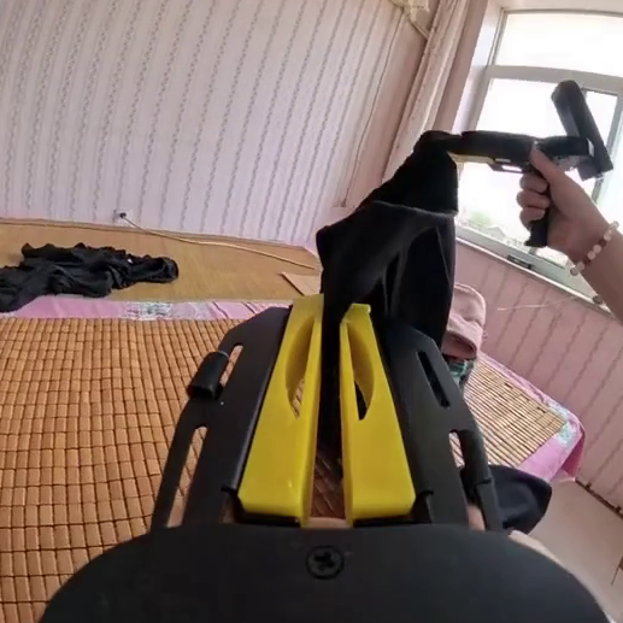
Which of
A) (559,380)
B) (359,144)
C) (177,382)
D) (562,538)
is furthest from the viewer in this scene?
(359,144)

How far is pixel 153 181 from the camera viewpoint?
1.900 m

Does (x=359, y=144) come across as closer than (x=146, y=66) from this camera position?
No

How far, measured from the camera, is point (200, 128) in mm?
1876

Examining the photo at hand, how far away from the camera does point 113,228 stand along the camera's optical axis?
1.847 metres

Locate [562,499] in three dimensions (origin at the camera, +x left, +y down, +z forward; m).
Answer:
(-1.432, 1.123, 1.475)

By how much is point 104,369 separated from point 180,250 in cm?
111.3

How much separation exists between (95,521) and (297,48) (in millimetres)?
2560

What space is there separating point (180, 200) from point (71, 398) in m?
1.663

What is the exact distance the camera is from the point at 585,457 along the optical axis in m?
1.578

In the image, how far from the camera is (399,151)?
2489 millimetres

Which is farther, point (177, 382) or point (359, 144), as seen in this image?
point (359, 144)

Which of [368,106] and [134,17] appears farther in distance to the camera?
[368,106]

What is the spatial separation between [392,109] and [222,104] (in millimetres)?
1407

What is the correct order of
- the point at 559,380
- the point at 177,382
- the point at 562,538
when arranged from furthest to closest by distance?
the point at 559,380
the point at 562,538
the point at 177,382

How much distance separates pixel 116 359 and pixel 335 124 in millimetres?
2196

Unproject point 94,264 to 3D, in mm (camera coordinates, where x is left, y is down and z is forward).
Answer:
(865, -176, 1198)

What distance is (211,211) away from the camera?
217.9cm

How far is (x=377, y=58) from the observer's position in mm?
2167

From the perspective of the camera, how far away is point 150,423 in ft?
2.328

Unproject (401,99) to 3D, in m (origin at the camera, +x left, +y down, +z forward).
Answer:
(-0.734, -1.766, 2.437)

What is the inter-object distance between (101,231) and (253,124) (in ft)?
3.823

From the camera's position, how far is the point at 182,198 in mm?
2040
